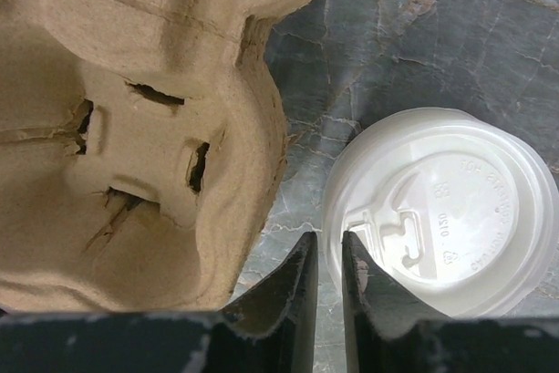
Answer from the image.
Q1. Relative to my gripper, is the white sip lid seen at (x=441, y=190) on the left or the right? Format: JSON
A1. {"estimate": "right"}

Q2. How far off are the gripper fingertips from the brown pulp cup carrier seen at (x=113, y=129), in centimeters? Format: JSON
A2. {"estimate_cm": 9.4}

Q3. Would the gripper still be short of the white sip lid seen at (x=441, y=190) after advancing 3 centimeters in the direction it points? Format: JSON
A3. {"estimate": false}

